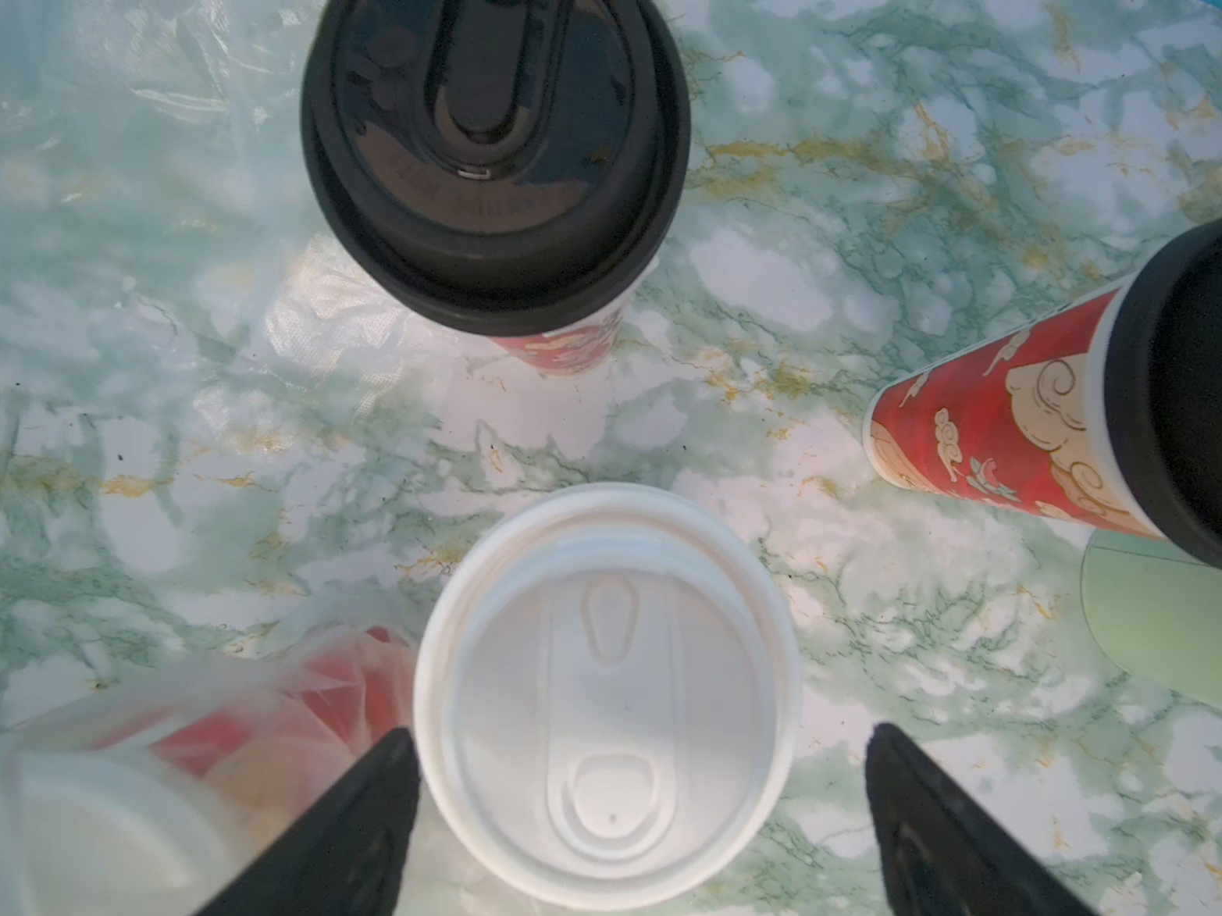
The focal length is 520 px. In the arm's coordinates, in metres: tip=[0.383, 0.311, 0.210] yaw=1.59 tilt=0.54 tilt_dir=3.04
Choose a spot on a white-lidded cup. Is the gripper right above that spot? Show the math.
White-lidded cup: at (611, 665)
Spot straight below the gripper: (625, 722)
Gap right in the picture ~ -0.003 m
Gap up in the picture ~ 0.011 m
Picture right, in the arm's axes = (cos(yaw), sin(yaw)) = (cos(1.59), sin(1.59)) = (-0.019, 1.000)
Picture up, in the arm's axes = (-sin(yaw), cos(yaw)) = (-1.000, -0.019)
Move = gap right * picture right + gap up * picture up = -0.003 * (-0.019, 1.000) + 0.011 * (-1.000, -0.019) = (-0.011, -0.003) m
Goal = tip + move = (0.383, 0.311) + (-0.011, -0.003) = (0.372, 0.308) m
Length of the move = sqrt((-0.011)**2 + (-0.003)**2) = 0.011 m
Lined up (within 0.02 m)? 0.011 < 0.02, so yes
